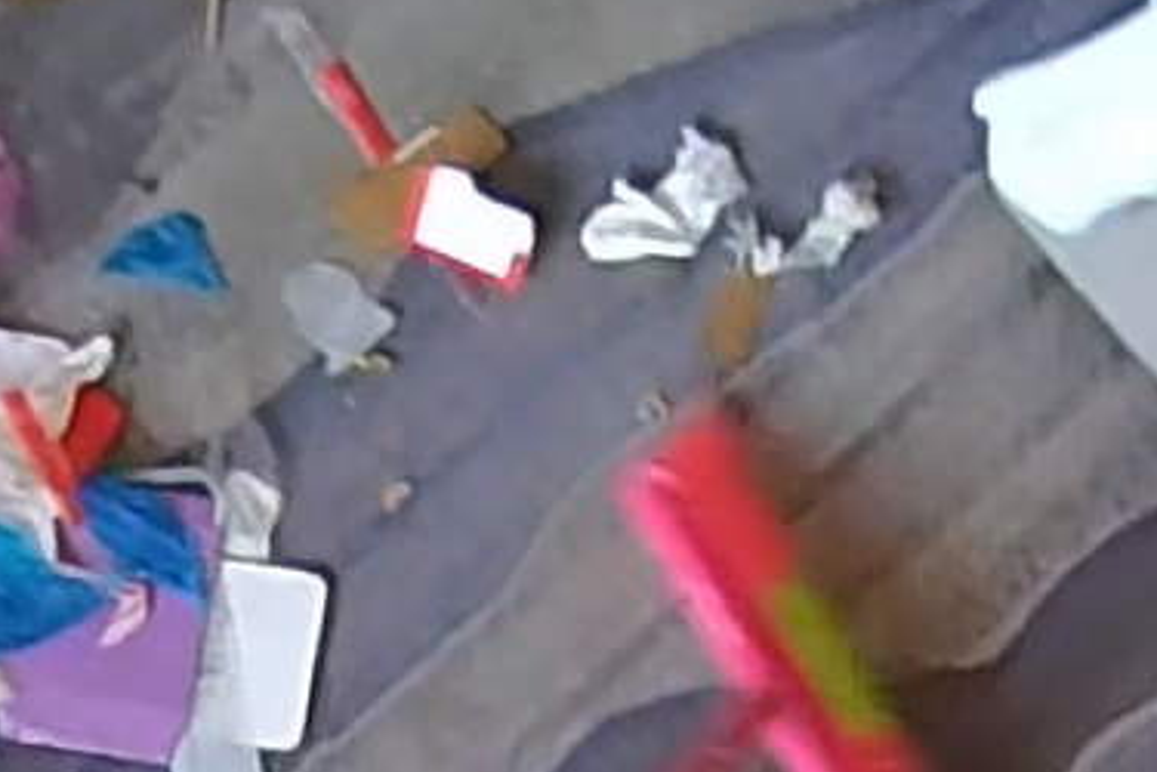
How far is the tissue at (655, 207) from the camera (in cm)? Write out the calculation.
Opposite edges: (586, 259), (735, 147)
Physical size ≈ 10.7 cm
Size in pixels = √((735 − 586)² + (259 − 147)²) = 186 px
Focal length ≈ 2130 px
Distance from the camera = focal length × physical size / size in pixels = 2130 × 10.7 / 186 = 122.5 cm
